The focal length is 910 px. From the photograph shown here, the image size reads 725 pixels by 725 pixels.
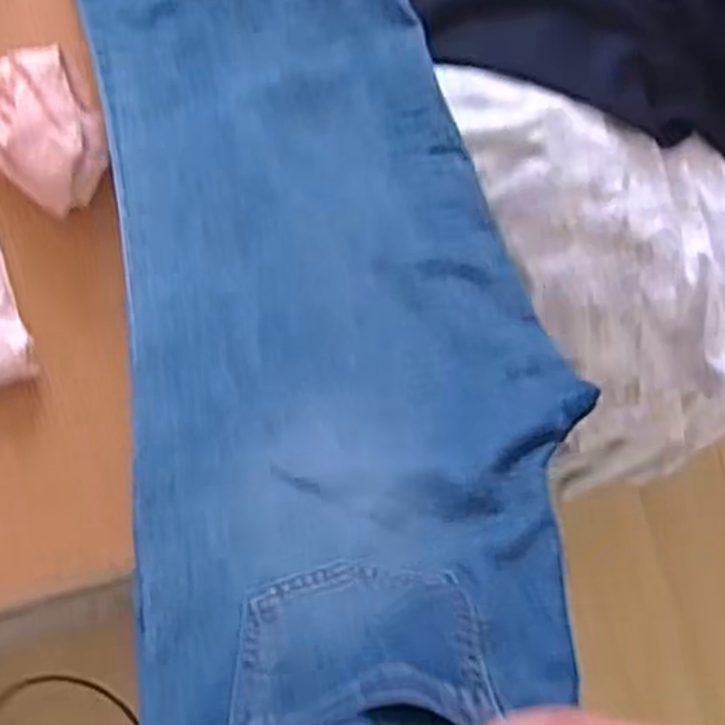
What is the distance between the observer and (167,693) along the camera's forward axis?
16.19 inches

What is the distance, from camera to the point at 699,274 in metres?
0.84

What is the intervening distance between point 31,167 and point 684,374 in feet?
2.06

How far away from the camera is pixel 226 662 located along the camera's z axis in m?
0.43

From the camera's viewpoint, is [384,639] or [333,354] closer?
[384,639]

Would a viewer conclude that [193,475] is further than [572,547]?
No

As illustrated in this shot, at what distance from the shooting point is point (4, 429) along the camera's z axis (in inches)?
32.31

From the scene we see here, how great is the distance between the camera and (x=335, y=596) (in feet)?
1.57

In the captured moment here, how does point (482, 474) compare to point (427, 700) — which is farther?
point (482, 474)

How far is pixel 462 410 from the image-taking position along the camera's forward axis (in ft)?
1.87

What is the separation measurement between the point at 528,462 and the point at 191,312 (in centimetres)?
26.1

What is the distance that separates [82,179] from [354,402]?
15.51 inches

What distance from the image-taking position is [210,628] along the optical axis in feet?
1.46

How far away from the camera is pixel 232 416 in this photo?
23.03 inches

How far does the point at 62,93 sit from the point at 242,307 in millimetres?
309

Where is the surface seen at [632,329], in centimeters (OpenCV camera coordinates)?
(24.5, -2.8, 83.9)

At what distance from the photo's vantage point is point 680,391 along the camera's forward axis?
88.3 centimetres

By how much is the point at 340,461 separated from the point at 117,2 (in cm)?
51.4

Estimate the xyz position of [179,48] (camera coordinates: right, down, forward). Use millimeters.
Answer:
(-157, -267, 789)

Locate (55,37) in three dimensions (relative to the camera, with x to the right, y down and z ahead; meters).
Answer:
(-0.291, -0.305, 0.869)

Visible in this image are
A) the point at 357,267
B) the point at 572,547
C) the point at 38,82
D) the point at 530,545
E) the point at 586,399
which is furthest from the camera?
the point at 572,547

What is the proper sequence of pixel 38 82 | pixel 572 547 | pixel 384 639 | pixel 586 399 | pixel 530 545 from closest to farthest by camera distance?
1. pixel 384 639
2. pixel 530 545
3. pixel 586 399
4. pixel 38 82
5. pixel 572 547

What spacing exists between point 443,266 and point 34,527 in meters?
0.46
